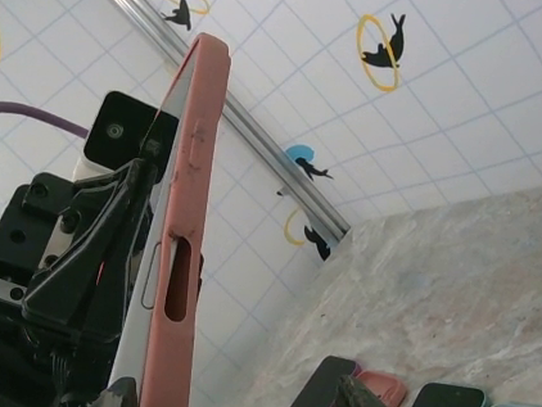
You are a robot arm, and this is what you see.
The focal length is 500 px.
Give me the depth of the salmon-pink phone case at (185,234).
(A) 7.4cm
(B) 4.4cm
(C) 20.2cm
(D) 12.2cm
D
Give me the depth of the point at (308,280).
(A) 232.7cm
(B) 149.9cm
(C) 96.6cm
C
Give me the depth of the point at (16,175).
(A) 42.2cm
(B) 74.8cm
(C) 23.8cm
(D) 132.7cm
B
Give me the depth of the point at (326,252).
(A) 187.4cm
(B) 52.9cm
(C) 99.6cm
C
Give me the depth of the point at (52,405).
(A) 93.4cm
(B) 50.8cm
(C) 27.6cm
C
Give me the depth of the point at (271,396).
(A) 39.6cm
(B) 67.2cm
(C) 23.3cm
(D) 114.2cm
B
